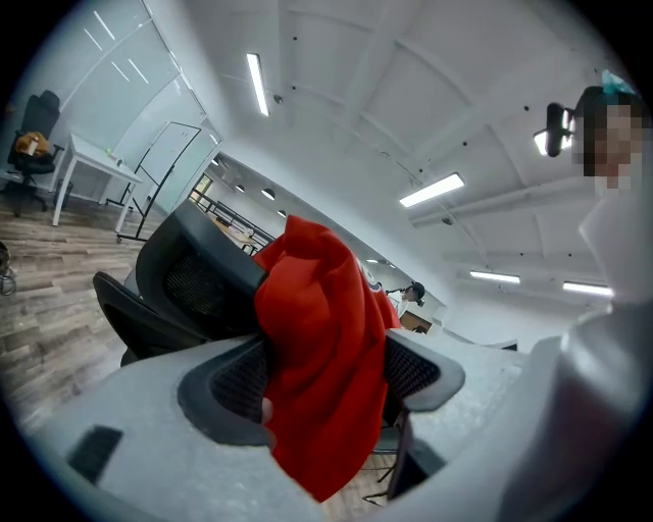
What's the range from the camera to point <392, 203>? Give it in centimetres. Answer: Around 392.6 cm
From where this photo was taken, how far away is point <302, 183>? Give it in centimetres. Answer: Around 353.6 cm
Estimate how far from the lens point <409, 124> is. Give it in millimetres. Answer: Around 1942 mm
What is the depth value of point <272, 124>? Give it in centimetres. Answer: Around 329.6 cm
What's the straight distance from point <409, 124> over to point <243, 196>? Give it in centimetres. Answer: Around 661.2 cm
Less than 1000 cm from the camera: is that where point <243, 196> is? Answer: Yep
